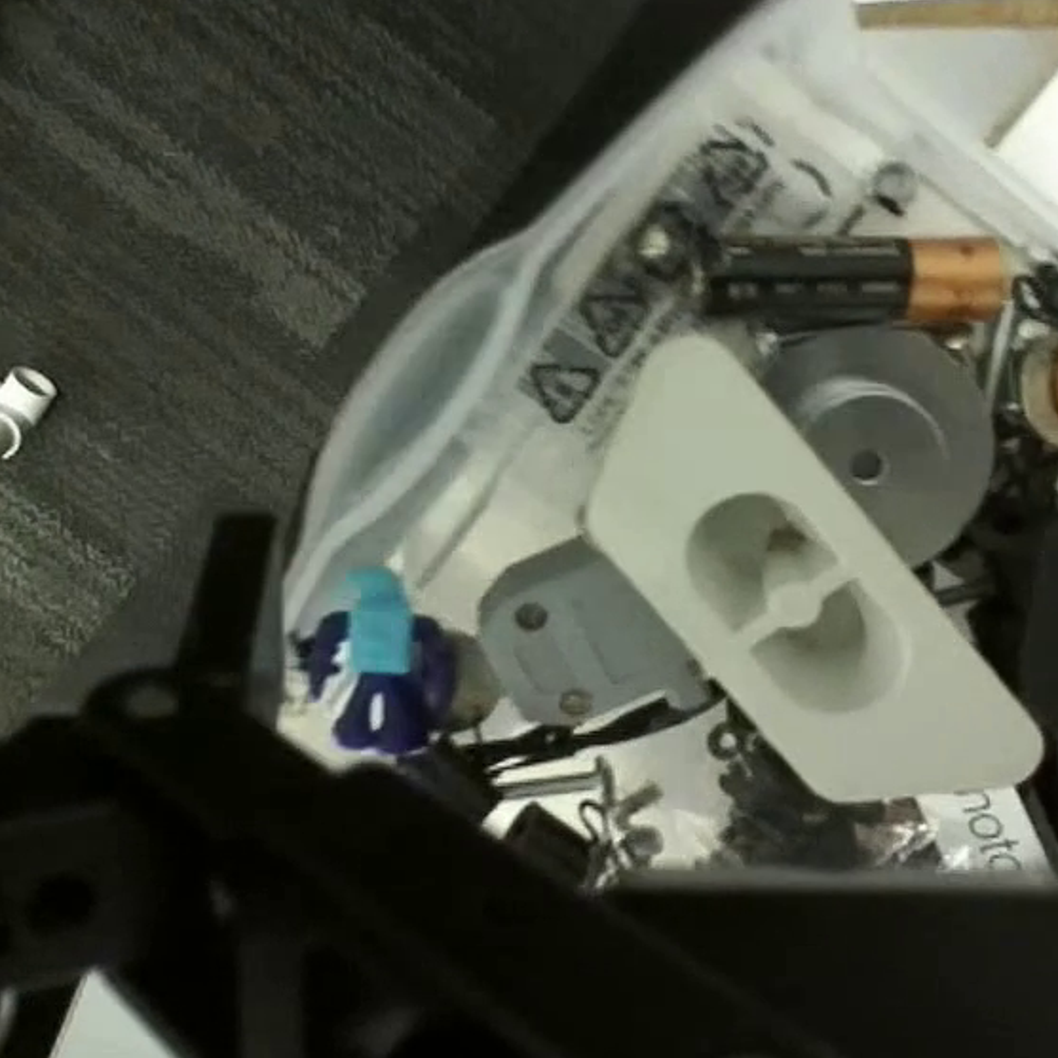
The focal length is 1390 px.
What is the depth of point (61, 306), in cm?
116.4
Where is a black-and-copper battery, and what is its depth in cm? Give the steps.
Location: (793, 285)
Endpoints: (703, 283), (1009, 283)
Size in the image = 1009 - 703 = 306 px
Physical size ≈ 4.8 cm
Depth = focal length × physical size / size in the image = 1390 × 4.8 / 306 = 21.8 cm
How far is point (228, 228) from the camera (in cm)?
113.9
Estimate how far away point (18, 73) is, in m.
1.109
